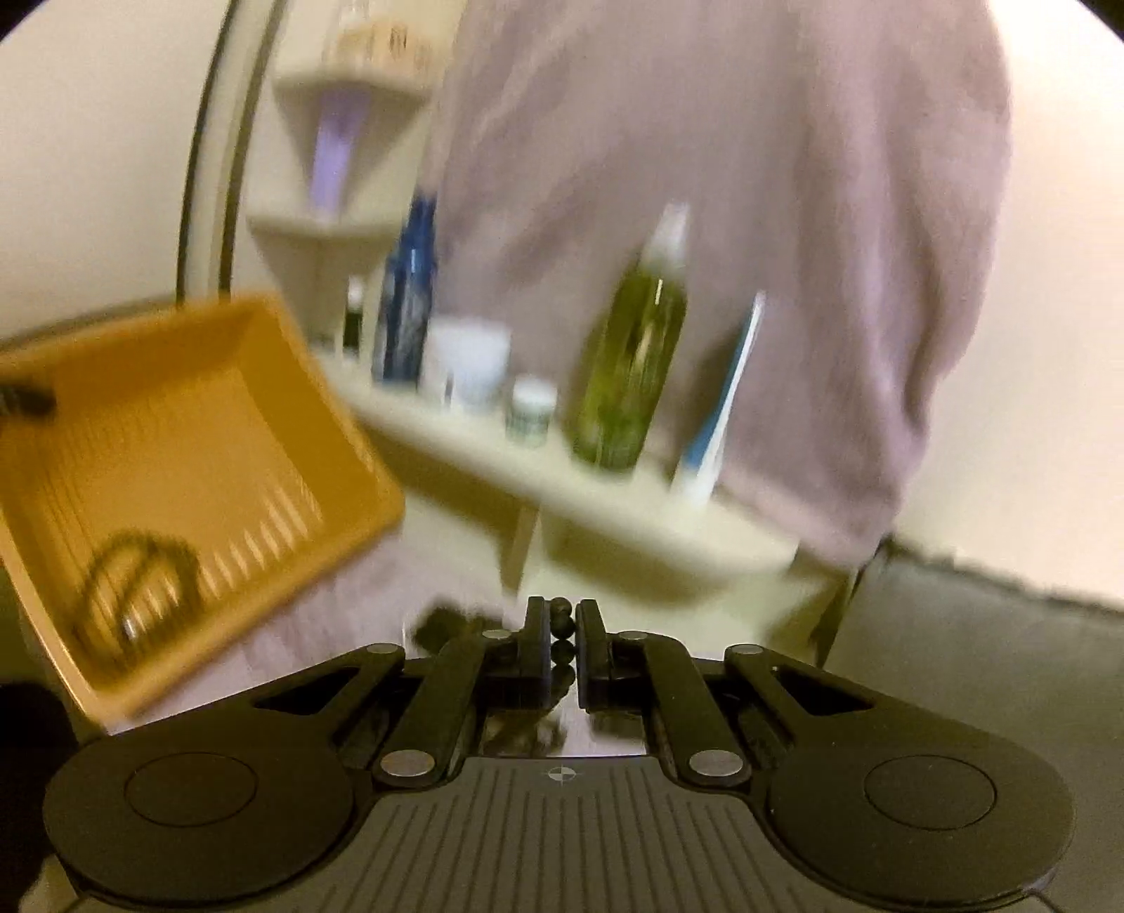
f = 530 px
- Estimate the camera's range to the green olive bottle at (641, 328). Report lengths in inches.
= 12.0
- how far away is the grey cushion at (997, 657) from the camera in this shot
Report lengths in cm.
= 16.7
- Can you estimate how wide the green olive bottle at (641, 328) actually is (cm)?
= 4.6
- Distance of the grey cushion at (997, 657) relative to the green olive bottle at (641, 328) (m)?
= 0.267
